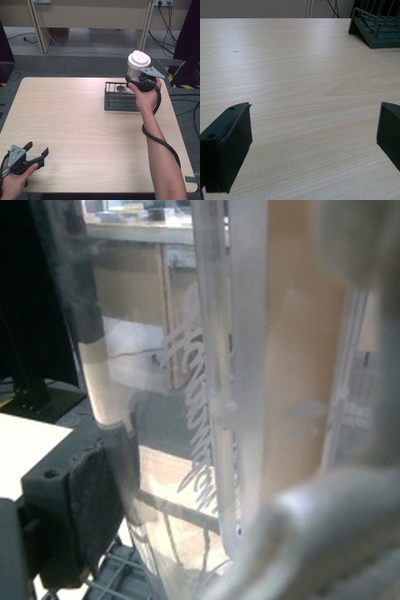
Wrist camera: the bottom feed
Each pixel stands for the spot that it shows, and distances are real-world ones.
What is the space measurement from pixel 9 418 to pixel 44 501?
0.468 metres

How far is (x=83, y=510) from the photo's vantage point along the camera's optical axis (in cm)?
7.3

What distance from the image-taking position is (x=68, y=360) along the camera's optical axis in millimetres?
1384

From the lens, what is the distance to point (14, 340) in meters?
1.343

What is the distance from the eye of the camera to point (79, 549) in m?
0.071

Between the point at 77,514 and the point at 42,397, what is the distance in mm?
1531

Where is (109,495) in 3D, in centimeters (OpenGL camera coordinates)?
(-2.0, -2.1, -8.3)

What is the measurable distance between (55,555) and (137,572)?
0.191 m

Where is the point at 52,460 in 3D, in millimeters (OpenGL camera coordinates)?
(-28, -12, -73)

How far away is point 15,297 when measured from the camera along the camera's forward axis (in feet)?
4.232

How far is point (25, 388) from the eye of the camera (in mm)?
1435

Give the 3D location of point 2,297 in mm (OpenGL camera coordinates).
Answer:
(-654, 343, -1276)

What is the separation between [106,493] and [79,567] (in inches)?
0.60

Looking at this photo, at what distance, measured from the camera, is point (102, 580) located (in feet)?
0.795

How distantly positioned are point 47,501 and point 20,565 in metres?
0.015

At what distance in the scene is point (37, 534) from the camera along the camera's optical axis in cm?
6.9

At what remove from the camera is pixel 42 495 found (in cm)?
6.8

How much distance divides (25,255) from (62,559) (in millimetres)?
1326
